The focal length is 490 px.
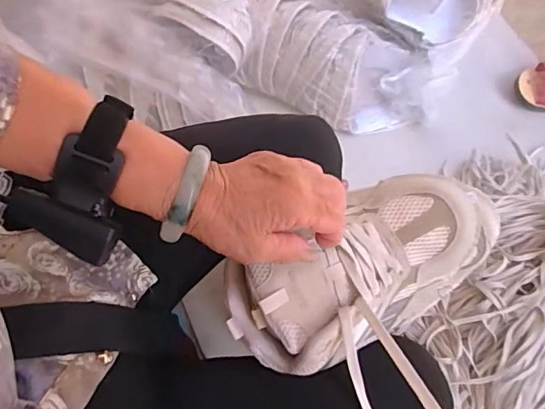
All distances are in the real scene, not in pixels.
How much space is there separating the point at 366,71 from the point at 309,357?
62.4 centimetres

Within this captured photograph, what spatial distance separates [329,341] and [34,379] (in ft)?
0.68

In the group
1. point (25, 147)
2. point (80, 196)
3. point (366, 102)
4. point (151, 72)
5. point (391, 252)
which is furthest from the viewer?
point (366, 102)

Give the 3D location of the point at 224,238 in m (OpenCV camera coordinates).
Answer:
(-0.031, 0.021, 0.308)

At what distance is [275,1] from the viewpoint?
31.94 inches

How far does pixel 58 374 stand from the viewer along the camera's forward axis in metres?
0.27

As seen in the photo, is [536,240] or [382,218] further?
[536,240]

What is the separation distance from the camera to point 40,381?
0.26 m

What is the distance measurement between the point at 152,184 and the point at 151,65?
0.49 meters

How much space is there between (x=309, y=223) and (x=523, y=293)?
1.858 feet

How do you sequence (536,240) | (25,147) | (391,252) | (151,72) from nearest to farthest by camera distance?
(25,147) < (391,252) < (151,72) < (536,240)

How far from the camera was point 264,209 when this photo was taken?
1.004 ft

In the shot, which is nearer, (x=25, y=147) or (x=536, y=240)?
(x=25, y=147)

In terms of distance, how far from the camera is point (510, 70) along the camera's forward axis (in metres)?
0.98

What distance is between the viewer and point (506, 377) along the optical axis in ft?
2.42

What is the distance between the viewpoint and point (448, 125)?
0.93 m

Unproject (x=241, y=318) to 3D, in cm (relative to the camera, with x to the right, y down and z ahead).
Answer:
(-2.5, 9.0, 38.9)

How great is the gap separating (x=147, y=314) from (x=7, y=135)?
180 millimetres

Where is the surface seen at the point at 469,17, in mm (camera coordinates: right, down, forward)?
(321, -307, 827)

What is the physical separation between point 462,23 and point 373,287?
2.025ft

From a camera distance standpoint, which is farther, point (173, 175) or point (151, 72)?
point (151, 72)

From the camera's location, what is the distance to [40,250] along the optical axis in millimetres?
325

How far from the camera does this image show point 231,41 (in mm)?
732
